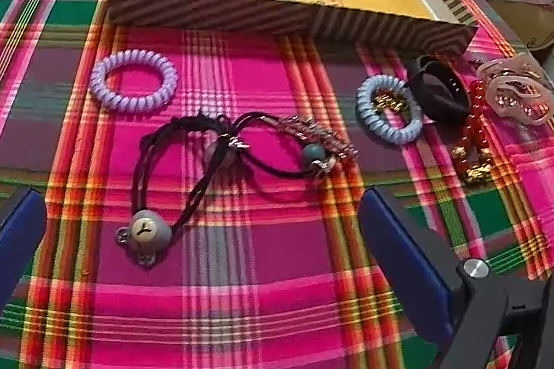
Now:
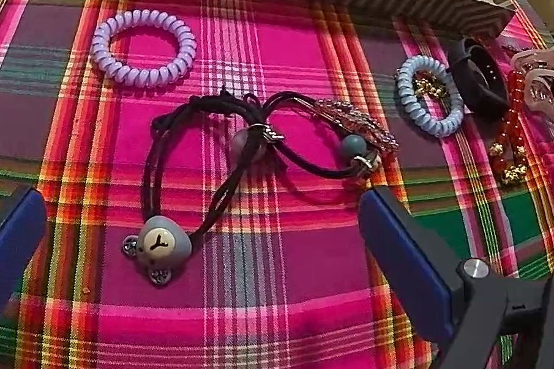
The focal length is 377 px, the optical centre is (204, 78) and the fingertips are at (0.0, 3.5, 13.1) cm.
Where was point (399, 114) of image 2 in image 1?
[359, 127]
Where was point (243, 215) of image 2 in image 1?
[216, 211]
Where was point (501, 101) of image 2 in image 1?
[460, 109]
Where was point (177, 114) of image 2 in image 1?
[160, 132]
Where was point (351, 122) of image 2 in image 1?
[310, 133]
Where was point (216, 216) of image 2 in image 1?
[192, 212]
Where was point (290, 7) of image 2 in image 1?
[261, 42]
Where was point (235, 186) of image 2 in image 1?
[207, 188]
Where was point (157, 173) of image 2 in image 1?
[145, 179]
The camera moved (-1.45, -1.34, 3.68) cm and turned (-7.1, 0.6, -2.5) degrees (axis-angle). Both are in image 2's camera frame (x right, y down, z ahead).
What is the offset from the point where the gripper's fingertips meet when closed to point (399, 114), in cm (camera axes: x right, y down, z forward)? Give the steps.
Same point in image 1: (359, 127)
Lens distortion: too large to triangulate
Depth ≈ 19.5 cm
Right of the camera ≈ 11.2 cm
Down from the camera ≈ 2.1 cm
Offset = (right, down, depth) − fingertips = (11.2, 2.1, 19.5) − (0.0, 3.5, 13.1) = (11.2, -1.4, 6.4) cm
Between the fingers? no
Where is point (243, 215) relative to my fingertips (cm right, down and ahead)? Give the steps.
Same point in image 1: (216, 211)
Lens distortion: small
Corrected for the turn = (216, 211) rotated by (7.1, -0.6, 2.5) degrees = (207, 161)
Parallax in y = 161 − 215 = -54 px
Pixels from centre = 161 − 78 = 83 px
Depth = (focal length × move down − pixels from centre × move ahead) / parallax = (377 × (-1.34) − 83 × 3.68) / (-54) = (-505.18 − 305.44) / (-54) = -810.62 / (-54) = 15.0 cm
Right of the camera ≈ 1.6 cm
Down from the camera ≈ 5.7 cm
Offset = (right, down, depth) − fingertips = (1.6, 5.7, 15.0) − (0.0, 3.5, 13.1) = (1.6, 2.2, 1.9) cm
Between the fingers? no
